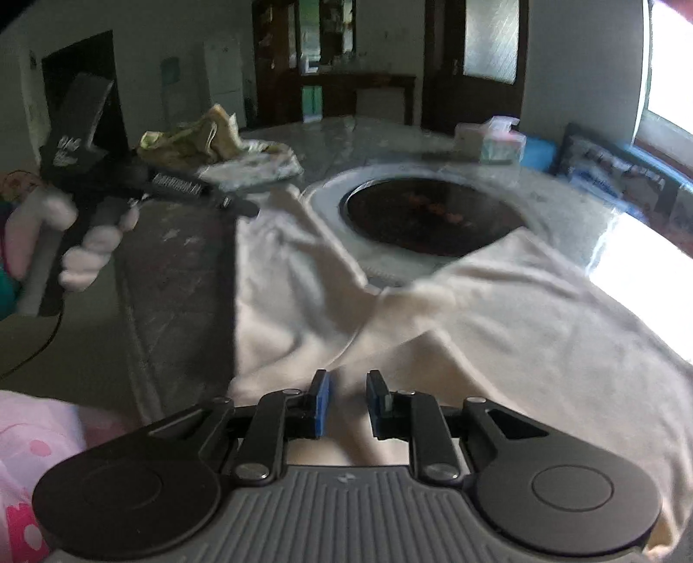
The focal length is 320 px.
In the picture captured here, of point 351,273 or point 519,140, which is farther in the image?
point 519,140

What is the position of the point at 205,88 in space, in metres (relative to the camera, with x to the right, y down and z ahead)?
(-1.914, -2.879, 3.387)

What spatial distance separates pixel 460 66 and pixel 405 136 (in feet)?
7.098

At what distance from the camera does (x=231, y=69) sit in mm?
3202

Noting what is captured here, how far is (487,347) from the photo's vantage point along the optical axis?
196 millimetres

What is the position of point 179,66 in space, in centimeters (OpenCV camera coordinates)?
(-222.3, -309.4, 300.1)

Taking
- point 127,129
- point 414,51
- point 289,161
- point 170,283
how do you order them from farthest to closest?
point 127,129 → point 414,51 → point 289,161 → point 170,283

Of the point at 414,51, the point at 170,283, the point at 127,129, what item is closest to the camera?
the point at 170,283

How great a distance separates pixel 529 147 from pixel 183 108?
421.1cm

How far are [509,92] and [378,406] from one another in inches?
98.52

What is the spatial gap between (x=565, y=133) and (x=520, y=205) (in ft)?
5.430

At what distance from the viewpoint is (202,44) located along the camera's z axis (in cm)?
296.5

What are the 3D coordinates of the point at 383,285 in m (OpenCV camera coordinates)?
(0.030, -0.011, 0.256)

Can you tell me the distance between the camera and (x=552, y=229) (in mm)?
340

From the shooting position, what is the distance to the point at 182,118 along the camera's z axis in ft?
11.419

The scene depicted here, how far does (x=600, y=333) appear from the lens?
7.80 inches

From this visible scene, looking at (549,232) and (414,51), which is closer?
(549,232)

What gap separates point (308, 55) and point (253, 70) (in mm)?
849

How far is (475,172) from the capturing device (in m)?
0.480

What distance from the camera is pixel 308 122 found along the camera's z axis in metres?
0.793

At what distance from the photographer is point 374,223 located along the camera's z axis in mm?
341

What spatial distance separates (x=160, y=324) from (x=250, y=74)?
4837 mm

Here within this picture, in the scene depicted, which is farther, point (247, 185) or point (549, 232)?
point (247, 185)
